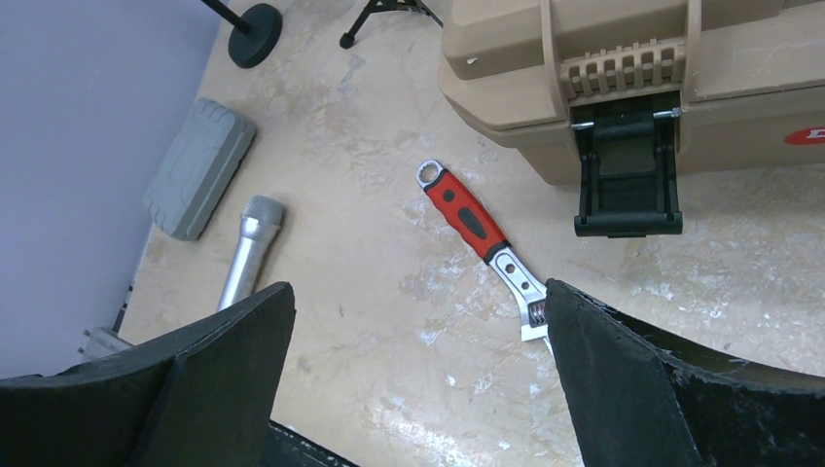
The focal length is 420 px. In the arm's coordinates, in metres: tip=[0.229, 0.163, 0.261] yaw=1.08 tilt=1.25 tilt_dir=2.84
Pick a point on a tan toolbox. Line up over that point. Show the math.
Tan toolbox: pixel (637, 91)
Spot straight below the gripper: (563, 368)
Gap right in the picture ≈ 0.087 m
Gap up in the picture ≈ 0.108 m
Picture right, in the arm's axes = (cos(yaw), sin(yaw)) = (cos(1.08), sin(1.08)) = (0.471, 0.882)
Picture up, in the arm's axes = (-sin(yaw), cos(yaw)) = (-0.882, 0.471)
Move = gap right × picture right + gap up × picture up = 0.087 × (0.471, 0.882) + 0.108 × (-0.882, 0.471) = (-0.054, 0.128) m
New position = tip + move = (0.229, 0.163) + (-0.054, 0.128) = (0.175, 0.291) m
Length of the move = √((-0.054)² + 0.128²) = 0.139 m
Lined up before the move (within 0.02 m)? 0.139 ≥ 0.02, so no
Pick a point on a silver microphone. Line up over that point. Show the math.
Silver microphone: pixel (262, 216)
Spot straight below the gripper: (563, 368)
Gap right in the picture ≈ -0.323 m
Gap up in the picture ≈ 0.190 m
Picture right, in the arm's axes = (cos(yaw), sin(yaw)) = (cos(1.08), sin(1.08)) = (0.471, 0.882)
Picture up, in the arm's axes = (-sin(yaw), cos(yaw)) = (-0.882, 0.471)
Move = gap right × picture right + gap up × picture up = -0.323 × (0.471, 0.882) + 0.190 × (-0.882, 0.471) = (-0.320, -0.195) m
New position = tip + move = (0.229, 0.163) + (-0.320, -0.195) = (-0.091, -0.032) m
Length of the move = √((-0.320)² + (-0.195)²) = 0.375 m
Lined up before the move (within 0.02 m)? 0.375 ≥ 0.02, so no
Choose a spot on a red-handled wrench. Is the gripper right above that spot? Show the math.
Red-handled wrench: pixel (456, 203)
Spot straight below the gripper: (563, 368)
Gap right in the picture ≈ -0.076 m
Gap up in the picture ≈ 0.157 m
Picture right, in the arm's axes = (cos(yaw), sin(yaw)) = (cos(1.08), sin(1.08)) = (0.471, 0.882)
Picture up, in the arm's axes = (-sin(yaw), cos(yaw)) = (-0.882, 0.471)
Move = gap right × picture right + gap up × picture up = -0.076 × (0.471, 0.882) + 0.157 × (-0.882, 0.471) = (-0.174, 0.007) m
New position = tip + move = (0.229, 0.163) + (-0.174, 0.007) = (0.055, 0.170) m
Length of the move = √((-0.174)² + 0.007²) = 0.174 m
Lined up (within 0.02 m)? 0.174 ≥ 0.02, so no
